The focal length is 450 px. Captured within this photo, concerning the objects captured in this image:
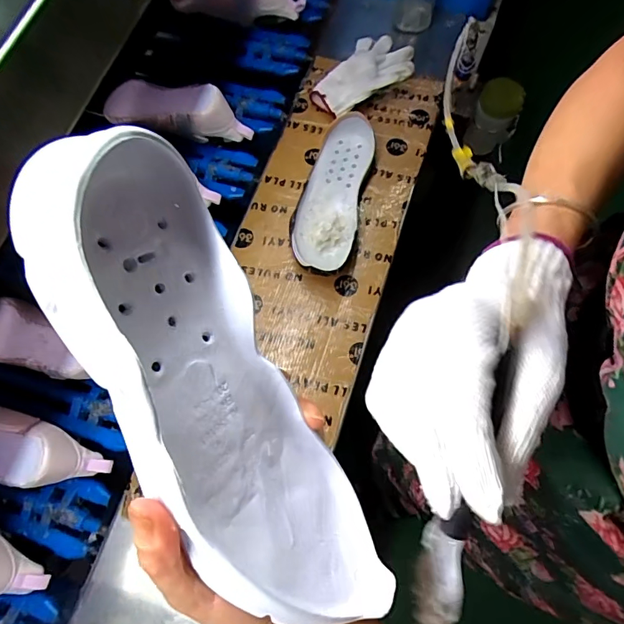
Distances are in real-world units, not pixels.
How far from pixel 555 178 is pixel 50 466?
1.876ft

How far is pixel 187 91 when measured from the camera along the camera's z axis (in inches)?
26.70

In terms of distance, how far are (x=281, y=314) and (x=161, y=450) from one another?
456 mm

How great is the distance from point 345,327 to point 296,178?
24.5 cm

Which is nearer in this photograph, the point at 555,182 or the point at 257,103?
the point at 555,182

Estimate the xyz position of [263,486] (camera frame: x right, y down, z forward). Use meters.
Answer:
(-0.025, 0.091, 0.231)

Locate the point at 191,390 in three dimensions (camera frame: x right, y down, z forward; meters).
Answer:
(-0.056, 0.036, 0.207)

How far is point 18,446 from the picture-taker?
536 mm

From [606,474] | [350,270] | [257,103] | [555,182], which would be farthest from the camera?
[257,103]

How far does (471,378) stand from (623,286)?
10.4cm

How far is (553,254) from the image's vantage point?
0.837ft

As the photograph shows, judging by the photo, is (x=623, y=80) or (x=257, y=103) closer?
(x=623, y=80)

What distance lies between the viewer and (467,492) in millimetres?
203

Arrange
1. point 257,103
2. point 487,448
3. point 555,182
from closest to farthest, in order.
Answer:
1. point 487,448
2. point 555,182
3. point 257,103

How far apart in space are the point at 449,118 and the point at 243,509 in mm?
477

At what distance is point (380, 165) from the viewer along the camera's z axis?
69.2cm

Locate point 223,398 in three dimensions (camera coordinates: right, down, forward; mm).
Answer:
(-43, 43, 220)

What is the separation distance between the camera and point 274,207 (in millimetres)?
677

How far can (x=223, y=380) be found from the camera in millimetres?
221

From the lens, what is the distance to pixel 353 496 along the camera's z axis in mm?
257

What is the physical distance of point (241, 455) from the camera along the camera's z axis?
22.4 centimetres

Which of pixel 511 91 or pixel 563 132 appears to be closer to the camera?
pixel 563 132

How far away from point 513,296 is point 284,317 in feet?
1.415
